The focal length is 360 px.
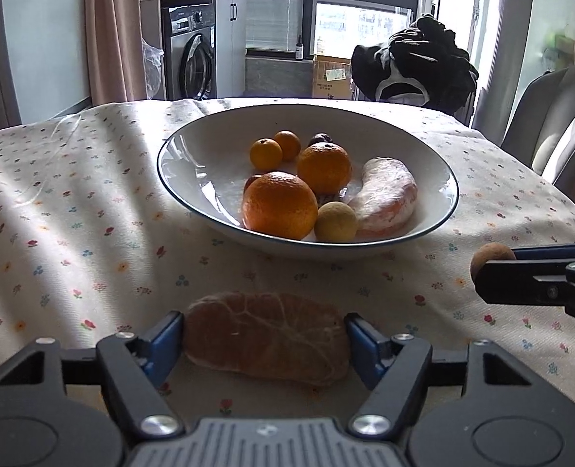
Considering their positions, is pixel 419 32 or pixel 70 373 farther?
pixel 419 32

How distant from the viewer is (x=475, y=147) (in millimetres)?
391

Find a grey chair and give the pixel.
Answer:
[562, 138]

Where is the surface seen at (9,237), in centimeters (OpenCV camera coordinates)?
(-18.2, 0.3, 18.6)

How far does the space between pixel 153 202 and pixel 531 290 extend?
229 millimetres

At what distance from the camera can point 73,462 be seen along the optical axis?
42 mm

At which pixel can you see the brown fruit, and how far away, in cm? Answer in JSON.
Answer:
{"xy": [491, 255], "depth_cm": 14.6}

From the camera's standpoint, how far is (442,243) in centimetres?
23.5

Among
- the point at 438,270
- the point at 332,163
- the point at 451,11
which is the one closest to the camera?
the point at 438,270

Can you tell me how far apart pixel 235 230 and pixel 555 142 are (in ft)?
3.668

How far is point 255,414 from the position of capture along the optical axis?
0.135 metres

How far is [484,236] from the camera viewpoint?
245mm

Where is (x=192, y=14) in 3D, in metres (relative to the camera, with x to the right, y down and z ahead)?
(-0.463, -1.104, 1.533)

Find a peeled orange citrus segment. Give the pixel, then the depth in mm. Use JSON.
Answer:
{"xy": [265, 344], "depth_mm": 135}

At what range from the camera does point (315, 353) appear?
13.4 cm

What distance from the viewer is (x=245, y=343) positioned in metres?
0.135

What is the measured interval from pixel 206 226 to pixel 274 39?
9.126ft

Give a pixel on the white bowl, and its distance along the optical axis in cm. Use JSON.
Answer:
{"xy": [212, 167], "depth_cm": 26.4}

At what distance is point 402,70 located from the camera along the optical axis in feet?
3.501

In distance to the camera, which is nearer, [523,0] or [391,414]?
[391,414]

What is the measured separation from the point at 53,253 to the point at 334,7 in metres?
2.806

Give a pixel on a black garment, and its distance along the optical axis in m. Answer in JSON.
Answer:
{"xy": [413, 60], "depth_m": 1.029}
